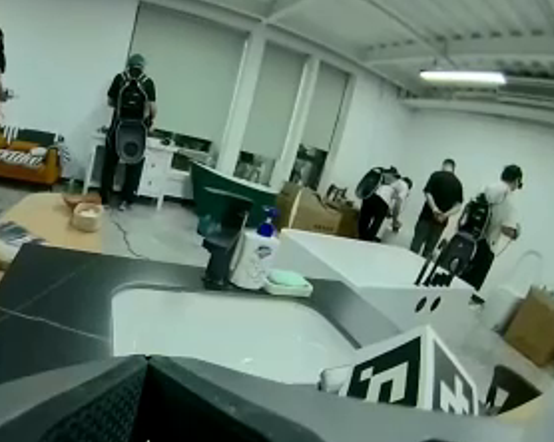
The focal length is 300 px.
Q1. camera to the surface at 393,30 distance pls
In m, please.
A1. Approximately 3.539 meters.

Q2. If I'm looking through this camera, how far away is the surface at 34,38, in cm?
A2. Depth: 231.3 centimeters.

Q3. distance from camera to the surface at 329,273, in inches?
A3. Roughly 63.3 inches.

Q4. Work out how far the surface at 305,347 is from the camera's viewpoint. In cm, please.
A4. Estimated at 55.5 centimeters.

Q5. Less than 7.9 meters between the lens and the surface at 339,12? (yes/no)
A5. Yes

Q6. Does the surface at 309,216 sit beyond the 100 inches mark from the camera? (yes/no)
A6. Yes

